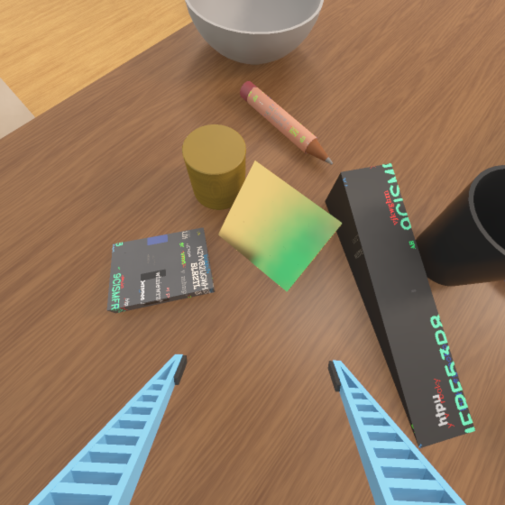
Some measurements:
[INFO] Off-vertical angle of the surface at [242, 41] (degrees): 12 deg
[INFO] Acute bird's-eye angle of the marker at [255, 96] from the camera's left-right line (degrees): 49 deg
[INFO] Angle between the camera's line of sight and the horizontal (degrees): 69 deg
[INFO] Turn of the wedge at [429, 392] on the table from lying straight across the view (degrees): 77 deg
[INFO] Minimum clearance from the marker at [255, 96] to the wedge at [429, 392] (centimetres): 3.3 cm
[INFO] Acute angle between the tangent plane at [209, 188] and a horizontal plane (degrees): 90 deg
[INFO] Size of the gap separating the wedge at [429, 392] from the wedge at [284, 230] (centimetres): 2.2 cm
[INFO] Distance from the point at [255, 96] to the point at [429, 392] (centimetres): 30.3 cm
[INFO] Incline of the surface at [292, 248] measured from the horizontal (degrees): 50 deg
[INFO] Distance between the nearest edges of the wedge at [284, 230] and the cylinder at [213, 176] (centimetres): 0.8 cm
